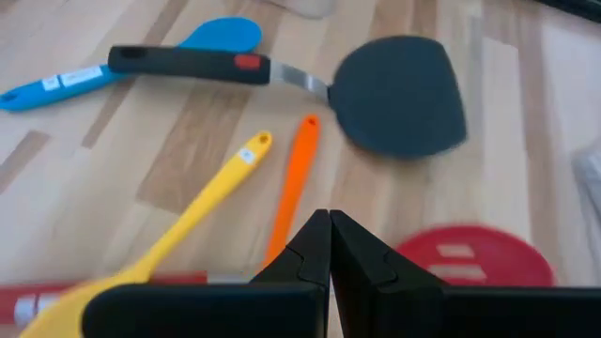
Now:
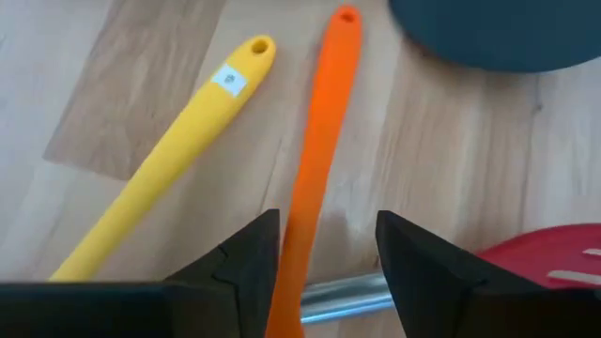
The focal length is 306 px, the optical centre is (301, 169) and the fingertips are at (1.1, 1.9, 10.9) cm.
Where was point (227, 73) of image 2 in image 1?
[245, 152]
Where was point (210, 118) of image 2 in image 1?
[235, 176]
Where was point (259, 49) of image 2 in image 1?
[263, 139]
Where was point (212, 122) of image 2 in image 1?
[237, 178]
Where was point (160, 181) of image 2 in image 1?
[204, 212]
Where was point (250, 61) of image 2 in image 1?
[258, 145]
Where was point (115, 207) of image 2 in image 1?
[174, 228]
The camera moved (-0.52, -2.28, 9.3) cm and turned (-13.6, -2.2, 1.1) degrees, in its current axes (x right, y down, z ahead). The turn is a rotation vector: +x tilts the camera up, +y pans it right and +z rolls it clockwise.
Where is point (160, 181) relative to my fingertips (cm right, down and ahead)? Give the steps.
Match in image 1: (204, 212)
Lens distortion: small
Corrected for the turn = (204, 212) rotated by (13.6, 2.2, -1.1) degrees = (217, 141)
Shift in x = 217 − 160 = 57 px
Pixels from centre = 217 − 301 = -84 px
Depth = (focal length × move right − pixels from centre × move ahead) / shift = (306 × (-0.52) − (-84) × 9.3) / 57 = (-159.12 − (-781.2)) / 57 = 622.08 / 57 = 10.9 cm
Right of the camera = (x − centre x) × depth / focal length = (160 − 301) × 10.9 / 306 = -5.0 cm
Down from the camera = (y − centre y) × depth / focal length = (181 − 169) × 10.9 / 306 = 0.4 cm
From the fingertips = (right, down, depth) − fingertips = (-5.0, 0.4, 10.9) − (1.1, 1.9, 10.9) = (-6.1, -1.5, 0.0) cm
Between the fingers? no
